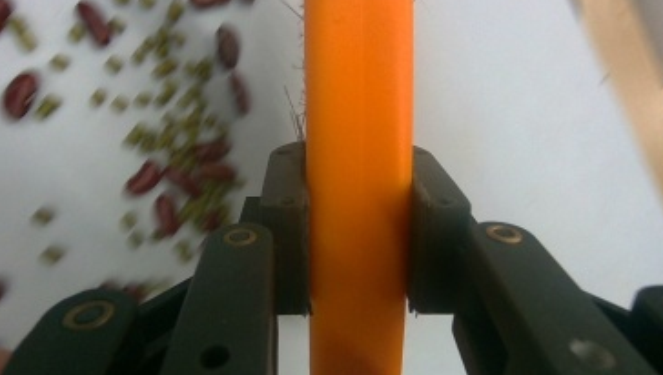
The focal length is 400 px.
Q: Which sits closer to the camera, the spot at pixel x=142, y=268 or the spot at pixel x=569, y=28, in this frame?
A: The spot at pixel x=142, y=268
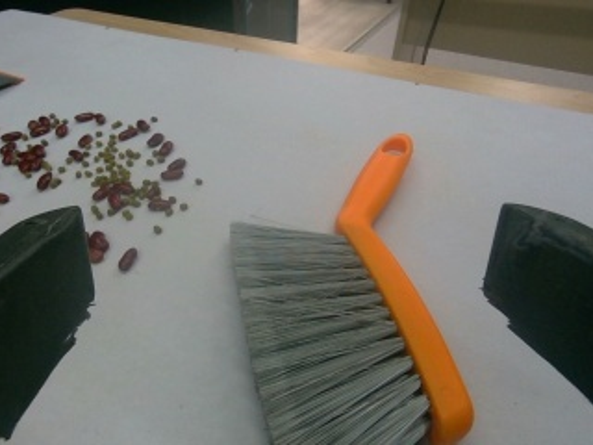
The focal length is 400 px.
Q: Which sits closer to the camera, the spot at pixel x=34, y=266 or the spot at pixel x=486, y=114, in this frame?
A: The spot at pixel x=34, y=266
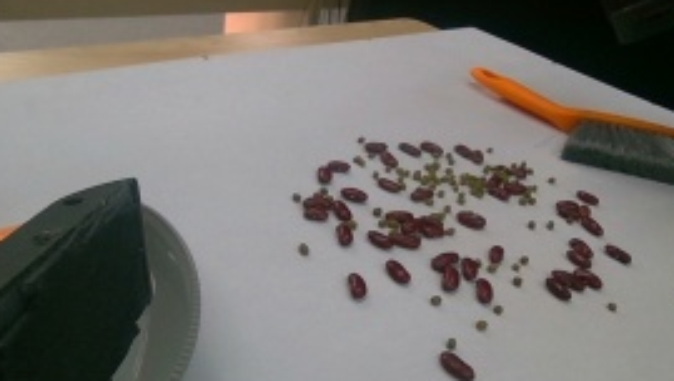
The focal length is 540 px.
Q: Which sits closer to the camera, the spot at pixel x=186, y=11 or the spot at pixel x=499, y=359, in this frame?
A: The spot at pixel x=499, y=359
